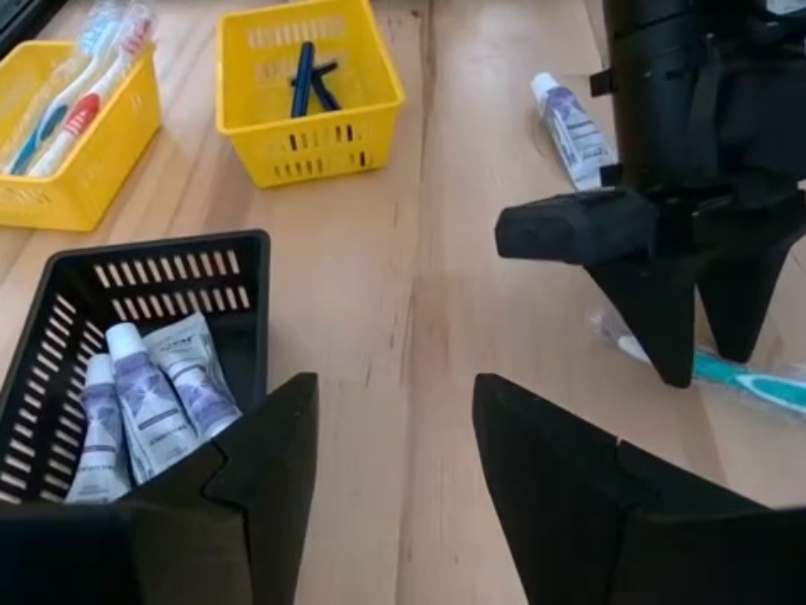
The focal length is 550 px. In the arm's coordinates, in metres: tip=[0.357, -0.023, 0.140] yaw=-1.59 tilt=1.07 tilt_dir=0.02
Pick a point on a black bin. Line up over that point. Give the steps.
Black bin: at (242, 340)
Going straight down, the gripper lands at: (401, 591)
Error right in the image ≈ -0.078 m
Error up in the image ≈ 0.124 m
Image right, in the arm's axes = (cos(yaw), sin(yaw)) = (cos(-1.59), sin(-1.59)) = (-0.019, -1.000)
Image up, in the arm's axes = (-sin(yaw), cos(yaw)) = (1.000, -0.019)
Move = error right * image right + error up * image up = -0.078 * (-0.019, -1.000) + 0.124 * (1.000, -0.019) = (0.125, 0.076) m
Goal = tip + move = (0.357, -0.023) + (0.125, 0.076) = (0.482, 0.053) m
Distance to move = sqrt(0.125^2 + 0.076^2) = 0.146 m
Lined up before the move (within 0.02 m)? 0.146 >= 0.02, so no
